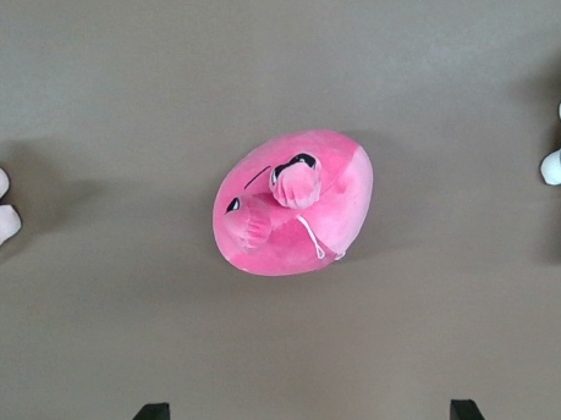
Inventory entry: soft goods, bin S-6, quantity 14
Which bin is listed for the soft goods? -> S-6
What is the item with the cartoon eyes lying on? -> A plain greyish-beige surface
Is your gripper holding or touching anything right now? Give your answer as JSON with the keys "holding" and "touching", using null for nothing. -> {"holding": null, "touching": null}
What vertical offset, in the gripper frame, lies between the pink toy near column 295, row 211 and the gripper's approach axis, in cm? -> 5.1 cm up
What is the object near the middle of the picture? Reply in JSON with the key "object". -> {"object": "pink plush toy"}
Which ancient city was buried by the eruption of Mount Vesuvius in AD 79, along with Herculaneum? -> Pompeii
